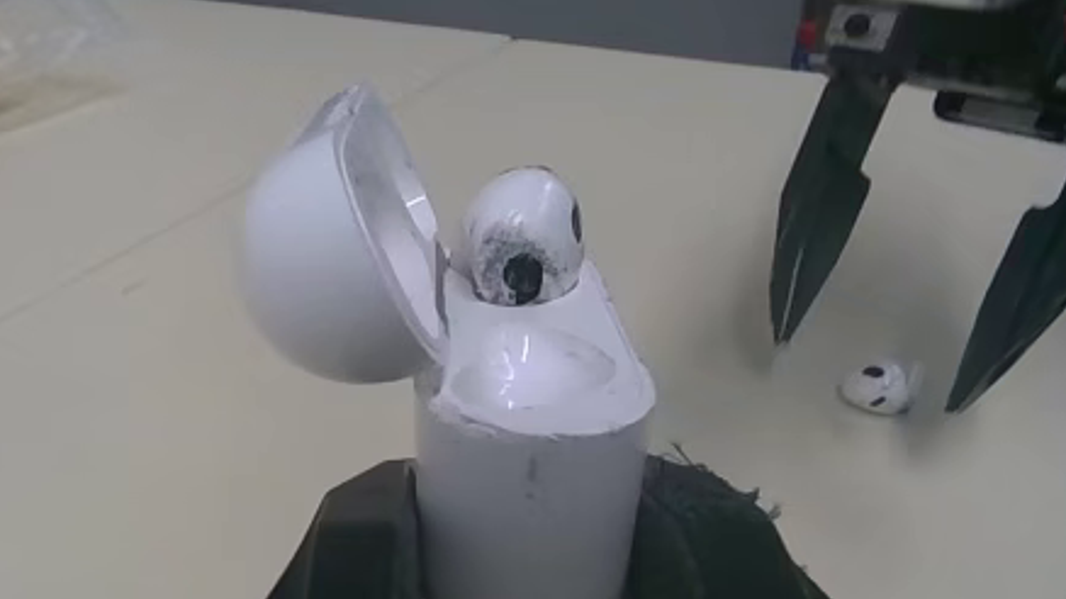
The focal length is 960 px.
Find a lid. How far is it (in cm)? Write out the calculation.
Pixel: (339, 252)
Endpoints: (292, 145), (392, 378)
Size in the image = sqrt((392 - 292)^2 + (378 - 145)^2) = 254 px
Physical size: about 2.1 cm
Depth = focal length * physical size / size in the image = 960 * 2.1 / 254 = 7.9 cm
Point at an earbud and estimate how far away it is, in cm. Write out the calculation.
Pixel: (524, 252)
Endpoints: (463, 237), (580, 237)
Size in the image = 580 - 463 = 117 px
Physical size: about 1.0 cm
Depth = focal length * physical size / size in the image = 960 * 1.0 / 117 = 8.2 cm
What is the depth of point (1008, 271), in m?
0.221
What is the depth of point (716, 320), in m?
0.301
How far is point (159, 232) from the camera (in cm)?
36.8
